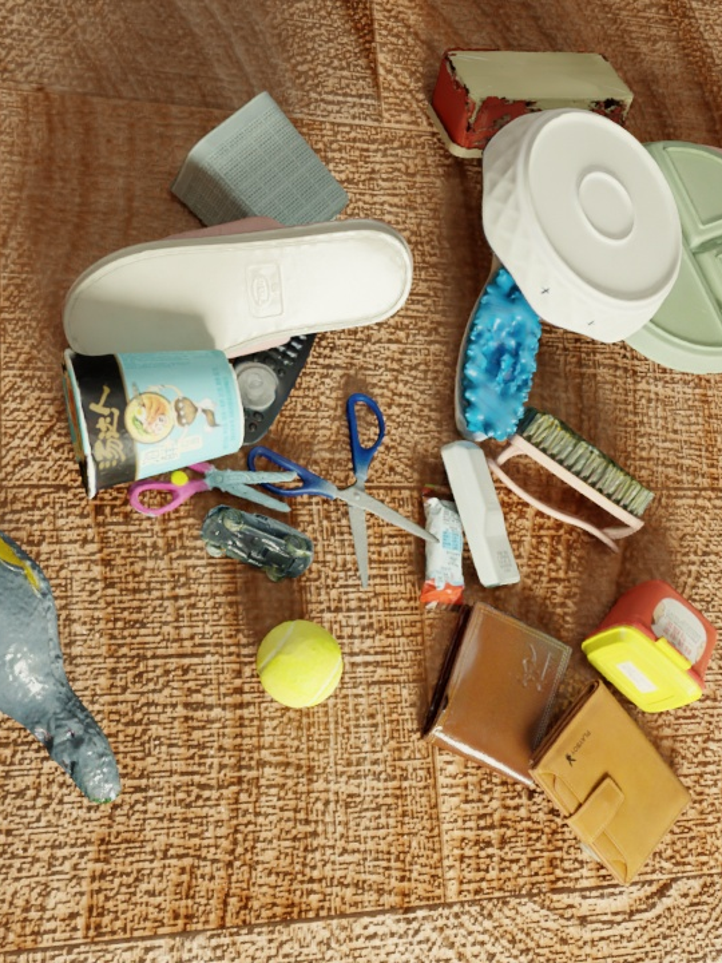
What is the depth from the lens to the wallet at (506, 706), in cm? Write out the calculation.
Edges: (521, 621), (472, 760)
Actual size across the view ~ 12.0 cm
Apparent size = sqrt((521 - 472)**2 + (760 - 621)**2) = 147 px
Focal length ~ 1230 px
Distance = focal length * actual size / apparent size = 1230 * 12.0 / 147 = 100.4 cm
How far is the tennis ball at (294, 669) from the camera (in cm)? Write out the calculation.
Edges: (299, 619), (299, 708)
Actual size across the view ~ 6.8 cm
Apparent size = 708 - 619 = 89 px
Distance = focal length * actual size / apparent size = 1230 * 6.8 / 89 = 94.0 cm
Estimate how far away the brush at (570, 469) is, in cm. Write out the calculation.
Edges: (510, 437), (637, 530)
Actual size across the view ~ 13.5 cm
Apparent size = sqrt((637 - 510)**2 + (530 - 437)**2) = 157 px
Distance = focal length * actual size / apparent size = 1230 * 13.5 / 157 = 105.8 cm
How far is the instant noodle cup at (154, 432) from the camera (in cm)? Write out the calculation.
Edges: (69, 420), (244, 420)
Actual size across the view ~ 13.0 cm
Apparent size = 244 - 69 = 175 px
Distance = focal length * actual size / apparent size = 1230 * 13.0 / 175 = 91.4 cm
